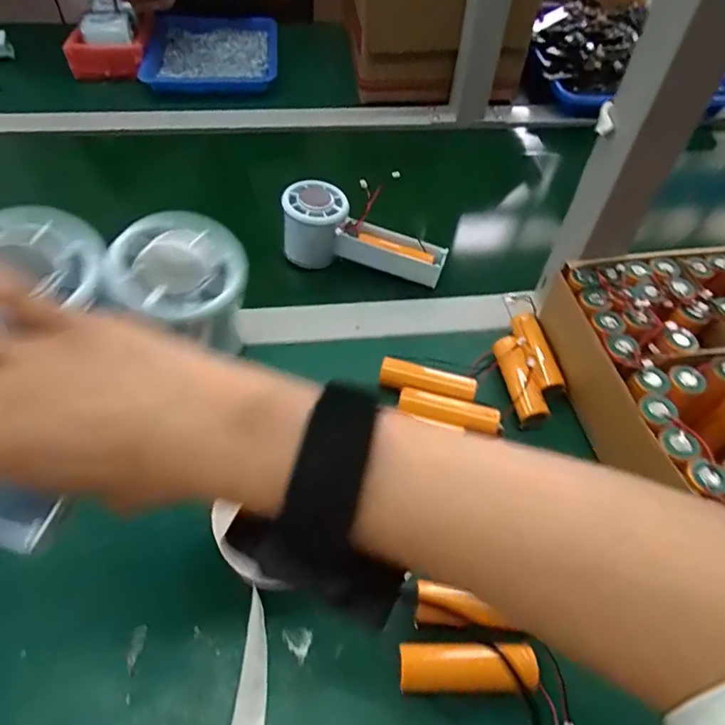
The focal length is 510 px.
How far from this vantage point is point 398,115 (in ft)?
2.128

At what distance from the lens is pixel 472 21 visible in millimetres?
581

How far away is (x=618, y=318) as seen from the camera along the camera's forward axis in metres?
0.353

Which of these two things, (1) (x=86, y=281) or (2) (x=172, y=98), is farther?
(2) (x=172, y=98)

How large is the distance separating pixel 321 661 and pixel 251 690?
1.58 inches

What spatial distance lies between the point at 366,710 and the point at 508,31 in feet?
2.187

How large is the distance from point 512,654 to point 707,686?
14.9 cm

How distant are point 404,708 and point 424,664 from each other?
0.026m

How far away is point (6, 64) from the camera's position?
2.313 ft

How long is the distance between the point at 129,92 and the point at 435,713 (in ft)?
2.391

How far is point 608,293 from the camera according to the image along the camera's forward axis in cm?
36.5

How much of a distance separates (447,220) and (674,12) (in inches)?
20.67

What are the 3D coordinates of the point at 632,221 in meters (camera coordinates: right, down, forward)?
(0.192, -0.100, 0.365)

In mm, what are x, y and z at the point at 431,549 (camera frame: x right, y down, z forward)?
(22, 59, 162)

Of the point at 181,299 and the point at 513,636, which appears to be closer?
the point at 181,299

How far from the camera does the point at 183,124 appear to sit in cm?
62.9

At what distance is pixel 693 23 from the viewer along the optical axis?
0.267m

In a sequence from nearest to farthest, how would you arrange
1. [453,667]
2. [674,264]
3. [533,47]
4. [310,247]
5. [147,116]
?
[453,667]
[674,264]
[310,247]
[147,116]
[533,47]

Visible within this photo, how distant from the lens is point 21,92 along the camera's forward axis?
653mm

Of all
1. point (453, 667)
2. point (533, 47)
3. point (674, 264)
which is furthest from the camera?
point (533, 47)

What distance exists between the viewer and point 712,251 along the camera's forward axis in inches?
15.57

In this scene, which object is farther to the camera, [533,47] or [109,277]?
[533,47]

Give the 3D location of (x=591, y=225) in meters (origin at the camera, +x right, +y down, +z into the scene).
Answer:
(0.164, -0.098, 0.367)
